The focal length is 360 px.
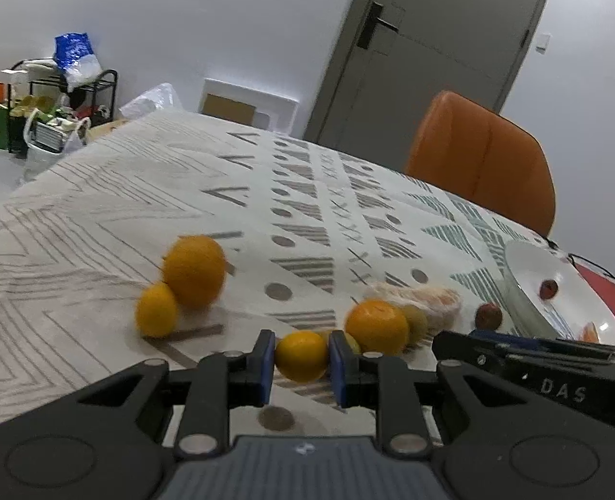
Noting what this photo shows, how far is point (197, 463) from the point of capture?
0.052 meters

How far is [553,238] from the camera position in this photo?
1.106 m

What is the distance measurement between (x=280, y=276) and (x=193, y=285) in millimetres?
76

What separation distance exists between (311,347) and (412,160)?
629mm

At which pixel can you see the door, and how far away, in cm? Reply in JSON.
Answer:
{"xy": [428, 28], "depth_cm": 136.7}

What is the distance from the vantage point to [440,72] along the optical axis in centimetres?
148.4

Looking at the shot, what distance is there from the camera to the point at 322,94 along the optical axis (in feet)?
5.152

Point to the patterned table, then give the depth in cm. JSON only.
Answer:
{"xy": [66, 241], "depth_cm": 20.3}

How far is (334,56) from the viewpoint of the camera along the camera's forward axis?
4.825ft

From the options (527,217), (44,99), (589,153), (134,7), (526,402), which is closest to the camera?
(526,402)

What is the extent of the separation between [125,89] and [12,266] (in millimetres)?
1754

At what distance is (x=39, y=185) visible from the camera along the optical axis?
0.782 feet

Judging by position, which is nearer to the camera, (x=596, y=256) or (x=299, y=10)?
(x=596, y=256)

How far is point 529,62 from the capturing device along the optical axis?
1.335 meters

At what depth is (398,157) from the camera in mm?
1734

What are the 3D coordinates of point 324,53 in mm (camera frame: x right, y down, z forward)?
(81, -897, 1464)

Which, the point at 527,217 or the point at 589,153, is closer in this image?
the point at 527,217

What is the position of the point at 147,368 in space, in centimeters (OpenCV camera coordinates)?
(-4.4, 3.2, 8.8)

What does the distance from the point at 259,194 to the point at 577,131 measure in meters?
1.344
